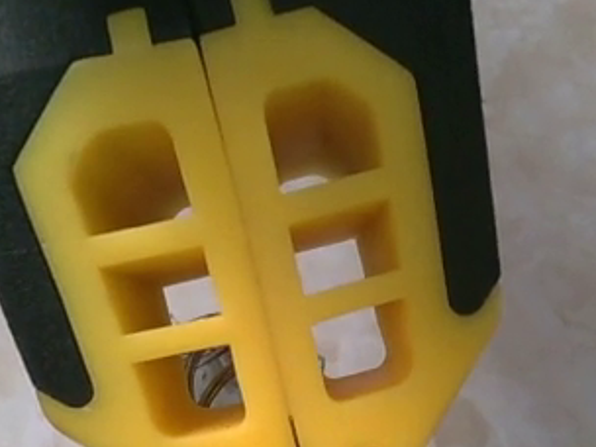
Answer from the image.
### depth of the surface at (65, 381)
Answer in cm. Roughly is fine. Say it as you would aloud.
Eight centimetres

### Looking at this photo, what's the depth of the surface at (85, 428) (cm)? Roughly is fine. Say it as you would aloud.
Eight centimetres

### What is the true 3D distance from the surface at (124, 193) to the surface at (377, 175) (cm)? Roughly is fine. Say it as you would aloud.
Three centimetres

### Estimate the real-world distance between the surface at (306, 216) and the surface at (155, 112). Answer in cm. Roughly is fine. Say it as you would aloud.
Two centimetres

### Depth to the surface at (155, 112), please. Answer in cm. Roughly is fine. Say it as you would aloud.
Seven centimetres

